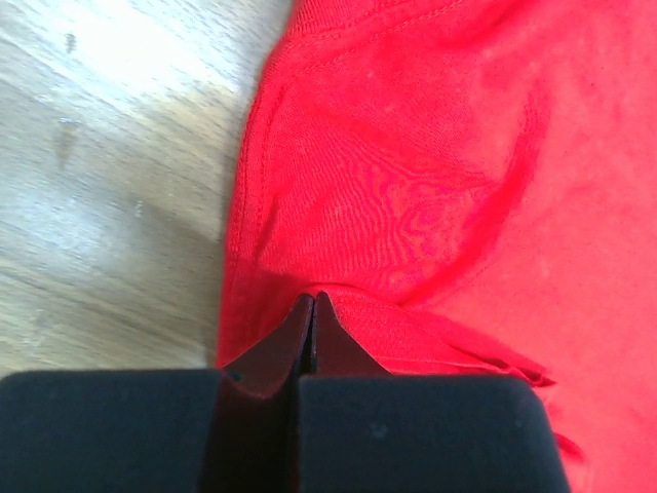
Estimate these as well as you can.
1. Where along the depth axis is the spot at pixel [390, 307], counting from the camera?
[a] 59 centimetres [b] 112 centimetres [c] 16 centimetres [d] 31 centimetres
[c]
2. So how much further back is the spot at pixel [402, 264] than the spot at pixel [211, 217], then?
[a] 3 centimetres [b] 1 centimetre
[a]
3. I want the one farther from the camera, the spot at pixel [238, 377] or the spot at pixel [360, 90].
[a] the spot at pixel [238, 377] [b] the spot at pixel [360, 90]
[b]
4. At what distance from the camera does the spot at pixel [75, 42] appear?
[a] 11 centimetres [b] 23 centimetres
[a]
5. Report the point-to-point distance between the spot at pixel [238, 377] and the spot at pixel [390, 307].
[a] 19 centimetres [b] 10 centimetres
[b]
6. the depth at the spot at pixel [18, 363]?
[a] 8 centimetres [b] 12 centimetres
[b]
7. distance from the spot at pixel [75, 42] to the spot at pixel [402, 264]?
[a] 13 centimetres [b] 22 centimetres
[a]
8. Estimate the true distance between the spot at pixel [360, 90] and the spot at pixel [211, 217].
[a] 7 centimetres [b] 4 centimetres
[a]
